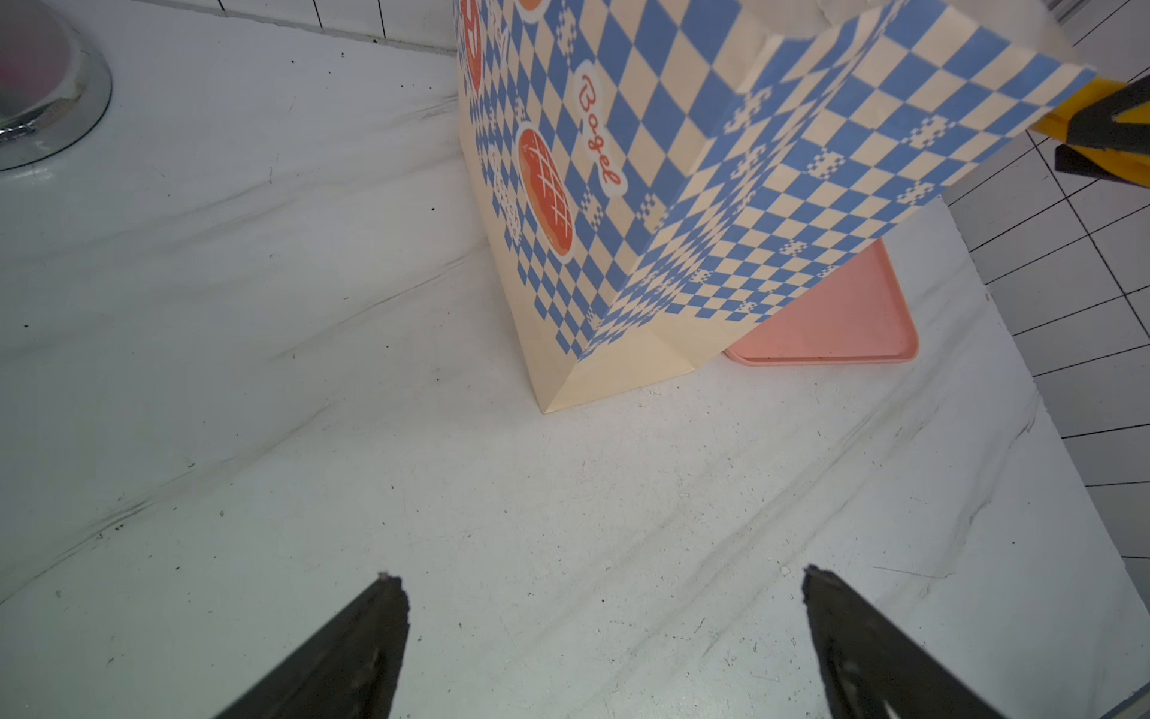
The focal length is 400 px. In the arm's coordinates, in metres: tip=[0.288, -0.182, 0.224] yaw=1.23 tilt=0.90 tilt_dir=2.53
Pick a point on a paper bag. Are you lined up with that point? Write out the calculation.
Paper bag: pixel (692, 153)
Where the gripper would land if lowered vertically: (497, 556)
Error right in the picture ≈ 0.015 m
Error up in the picture ≈ 0.095 m
Picture right, in the arm's axes = (cos(yaw), sin(yaw)) = (cos(1.23), sin(1.23)) = (0.334, 0.942)
Picture up, in the arm's axes = (-sin(yaw), cos(yaw)) = (-0.942, 0.334)
Move = error right × picture right + error up × picture up = 0.015 × (0.334, 0.942) + 0.095 × (-0.942, 0.334) = (-0.084, 0.046) m
New position = tip + move = (0.288, -0.182) + (-0.084, 0.046) = (0.204, -0.136) m
Length of the move = √((-0.084)² + 0.046²) = 0.096 m
Lined up (within 0.02 m)? 0.096 ≥ 0.02, so no
